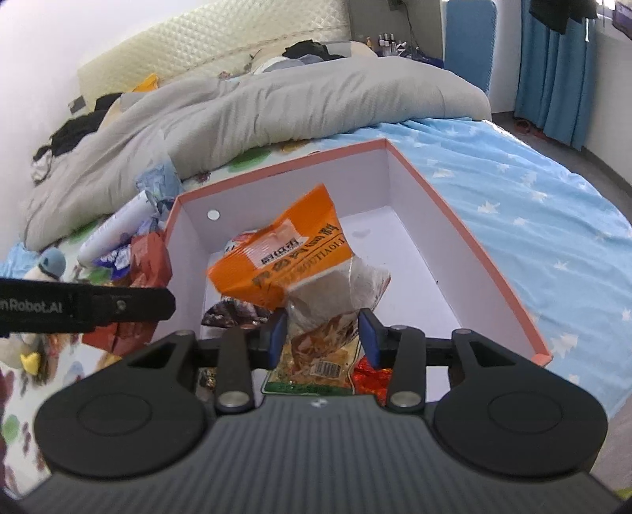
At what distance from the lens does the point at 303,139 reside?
68.2cm

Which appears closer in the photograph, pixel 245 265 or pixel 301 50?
pixel 245 265

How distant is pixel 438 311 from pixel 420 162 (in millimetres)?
324

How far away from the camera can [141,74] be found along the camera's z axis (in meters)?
1.35

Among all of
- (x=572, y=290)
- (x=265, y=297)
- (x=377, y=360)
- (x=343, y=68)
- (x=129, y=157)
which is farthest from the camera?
(x=343, y=68)

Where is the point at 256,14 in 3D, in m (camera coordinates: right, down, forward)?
(-0.392, -1.385, 1.330)

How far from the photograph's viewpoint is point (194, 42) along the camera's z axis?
1.34 m

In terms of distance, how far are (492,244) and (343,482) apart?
404 millimetres

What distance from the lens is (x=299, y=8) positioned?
4.479 ft

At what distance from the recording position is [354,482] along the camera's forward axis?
0.114ft

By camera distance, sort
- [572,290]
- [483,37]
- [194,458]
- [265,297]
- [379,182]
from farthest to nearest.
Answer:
1. [483,37]
2. [379,182]
3. [572,290]
4. [265,297]
5. [194,458]

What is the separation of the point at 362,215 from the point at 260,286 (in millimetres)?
329

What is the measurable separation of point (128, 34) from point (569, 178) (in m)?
2.27

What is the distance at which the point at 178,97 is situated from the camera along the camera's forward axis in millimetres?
745

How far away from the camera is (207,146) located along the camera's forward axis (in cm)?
62.6

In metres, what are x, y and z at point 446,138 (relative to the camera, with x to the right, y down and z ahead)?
(0.269, -0.227, 0.564)

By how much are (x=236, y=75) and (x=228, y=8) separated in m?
0.47

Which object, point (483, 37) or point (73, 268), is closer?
point (73, 268)

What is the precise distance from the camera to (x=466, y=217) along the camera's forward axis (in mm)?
409

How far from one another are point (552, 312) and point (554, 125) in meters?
1.97

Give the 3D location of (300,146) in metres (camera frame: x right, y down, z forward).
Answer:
(-0.051, -0.229, 0.663)

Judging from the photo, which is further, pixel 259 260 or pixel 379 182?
pixel 379 182

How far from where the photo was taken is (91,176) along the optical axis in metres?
0.59
